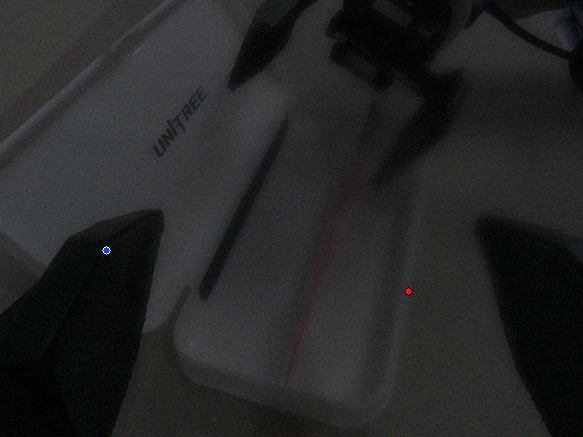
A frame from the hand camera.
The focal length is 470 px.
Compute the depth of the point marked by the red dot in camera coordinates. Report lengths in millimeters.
Maybe 217 mm.
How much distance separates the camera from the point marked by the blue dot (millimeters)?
Roughly 74 mm.
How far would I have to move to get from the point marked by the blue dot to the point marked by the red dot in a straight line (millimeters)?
About 167 mm, straight-line.
